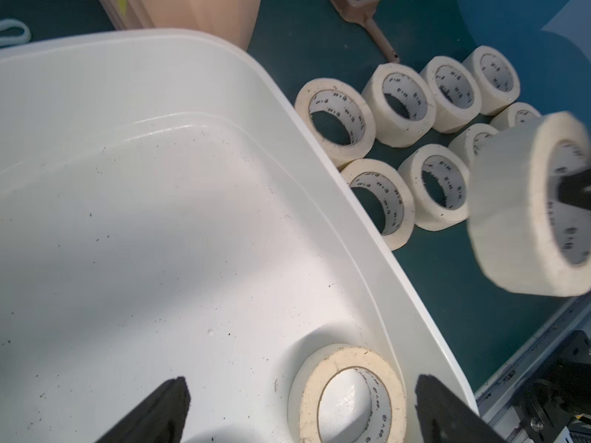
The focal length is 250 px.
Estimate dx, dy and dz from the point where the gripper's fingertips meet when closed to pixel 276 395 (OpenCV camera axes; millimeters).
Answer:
(-22, 108, 148)

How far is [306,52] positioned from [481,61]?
327 millimetres

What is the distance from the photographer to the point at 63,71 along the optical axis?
0.21 metres

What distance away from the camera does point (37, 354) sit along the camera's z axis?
204 millimetres

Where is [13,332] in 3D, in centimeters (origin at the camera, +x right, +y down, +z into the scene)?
(-22.6, 8.3, 20.4)

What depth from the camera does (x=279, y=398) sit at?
0.24 meters

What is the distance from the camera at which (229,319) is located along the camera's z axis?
0.813ft

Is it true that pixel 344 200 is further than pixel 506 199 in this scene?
Yes

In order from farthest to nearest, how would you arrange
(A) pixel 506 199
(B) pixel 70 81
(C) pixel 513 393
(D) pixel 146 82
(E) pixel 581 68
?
(E) pixel 581 68
(C) pixel 513 393
(D) pixel 146 82
(B) pixel 70 81
(A) pixel 506 199

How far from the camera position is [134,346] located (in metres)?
0.22

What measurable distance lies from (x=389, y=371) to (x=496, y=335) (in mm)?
212

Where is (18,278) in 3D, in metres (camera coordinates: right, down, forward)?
(-0.230, 0.044, 0.213)

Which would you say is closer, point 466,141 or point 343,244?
point 343,244

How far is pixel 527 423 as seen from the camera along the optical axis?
0.31 meters

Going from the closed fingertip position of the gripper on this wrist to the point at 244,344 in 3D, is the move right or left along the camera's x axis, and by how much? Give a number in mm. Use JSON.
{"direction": "left", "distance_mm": 54}

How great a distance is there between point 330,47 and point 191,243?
339mm

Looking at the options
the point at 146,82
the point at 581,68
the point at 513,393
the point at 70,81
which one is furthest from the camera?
the point at 581,68

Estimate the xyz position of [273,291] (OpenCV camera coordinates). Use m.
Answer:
(-0.023, 0.072, 0.266)

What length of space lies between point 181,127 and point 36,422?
270mm

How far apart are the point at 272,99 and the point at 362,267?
17.7 centimetres

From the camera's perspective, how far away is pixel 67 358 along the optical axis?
0.684ft

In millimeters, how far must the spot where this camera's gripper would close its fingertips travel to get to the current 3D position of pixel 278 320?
174

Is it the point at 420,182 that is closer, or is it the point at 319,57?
the point at 420,182

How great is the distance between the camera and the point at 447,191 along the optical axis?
0.38 meters

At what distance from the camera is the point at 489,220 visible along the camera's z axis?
0.559ft

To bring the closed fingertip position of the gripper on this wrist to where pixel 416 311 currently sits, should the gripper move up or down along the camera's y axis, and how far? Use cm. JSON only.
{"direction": "down", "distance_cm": 2.2}

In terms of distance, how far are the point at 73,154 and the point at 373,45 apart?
17.19 inches
